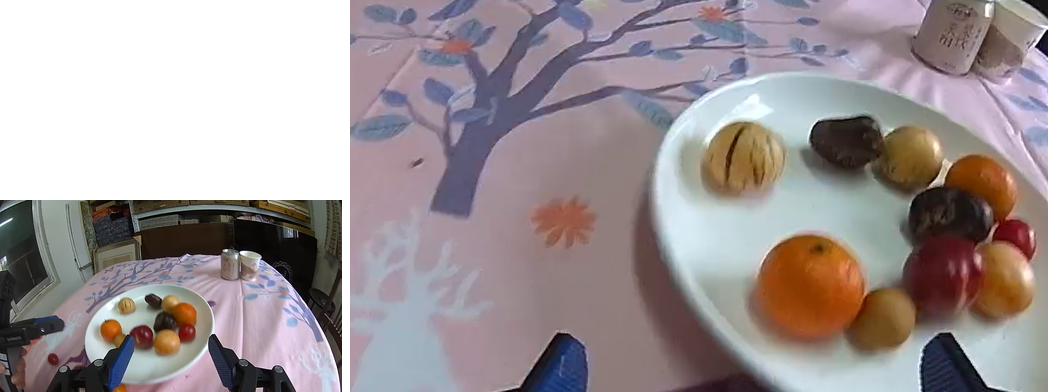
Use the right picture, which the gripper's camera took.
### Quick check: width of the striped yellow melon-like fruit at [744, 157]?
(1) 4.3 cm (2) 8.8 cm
1

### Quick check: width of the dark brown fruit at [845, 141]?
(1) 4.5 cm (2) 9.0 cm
1

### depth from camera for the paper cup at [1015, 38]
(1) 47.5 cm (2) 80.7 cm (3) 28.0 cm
1

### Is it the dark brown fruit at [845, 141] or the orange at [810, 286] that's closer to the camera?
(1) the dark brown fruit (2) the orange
2

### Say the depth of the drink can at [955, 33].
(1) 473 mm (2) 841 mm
1

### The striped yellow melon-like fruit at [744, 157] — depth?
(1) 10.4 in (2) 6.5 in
1

